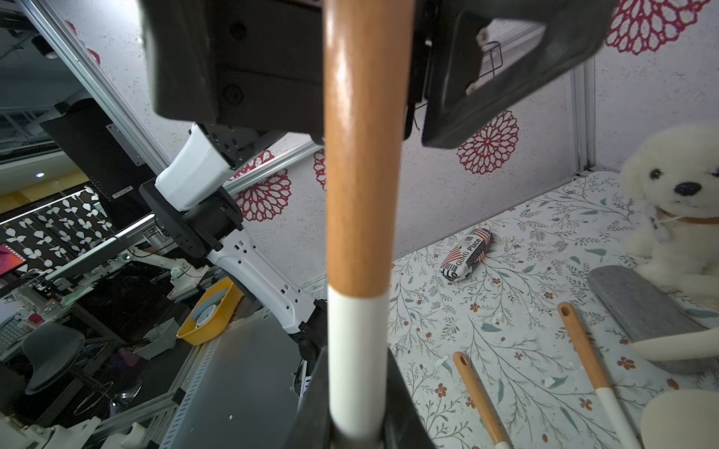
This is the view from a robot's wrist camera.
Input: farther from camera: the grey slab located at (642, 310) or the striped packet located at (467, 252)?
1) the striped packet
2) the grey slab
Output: 1) the striped packet
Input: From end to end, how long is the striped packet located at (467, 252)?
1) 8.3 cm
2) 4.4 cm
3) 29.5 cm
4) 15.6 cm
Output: 4) 15.6 cm
